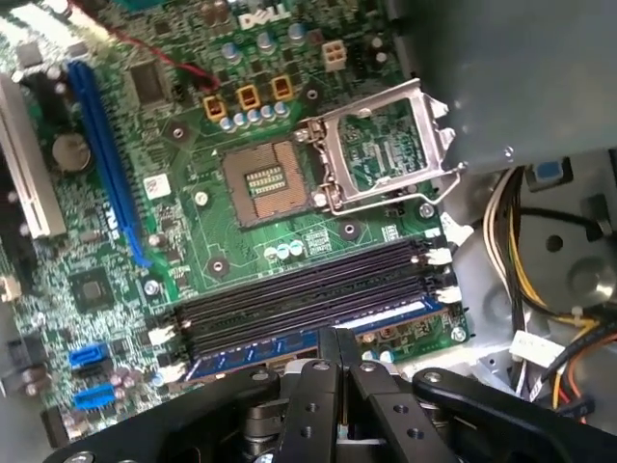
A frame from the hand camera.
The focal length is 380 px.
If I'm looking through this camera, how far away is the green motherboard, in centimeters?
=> 20.7 cm
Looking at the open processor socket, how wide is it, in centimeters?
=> 3.9 cm
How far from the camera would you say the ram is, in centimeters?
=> 19.3 cm
